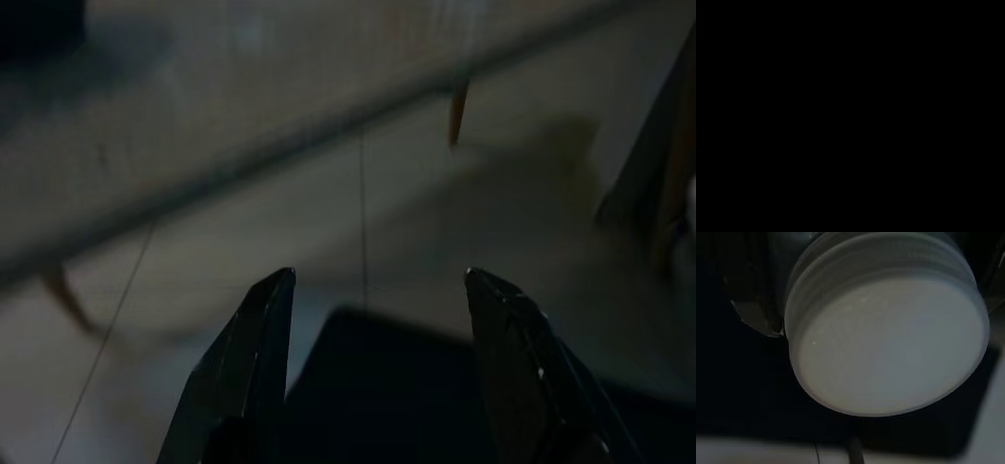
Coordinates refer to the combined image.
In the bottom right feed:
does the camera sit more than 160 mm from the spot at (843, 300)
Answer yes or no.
no
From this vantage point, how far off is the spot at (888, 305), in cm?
7 cm
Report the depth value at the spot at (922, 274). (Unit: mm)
65 mm
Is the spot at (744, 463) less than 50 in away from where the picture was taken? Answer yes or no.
yes
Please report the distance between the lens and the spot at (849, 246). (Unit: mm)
69 mm
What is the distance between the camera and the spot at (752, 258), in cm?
7 cm
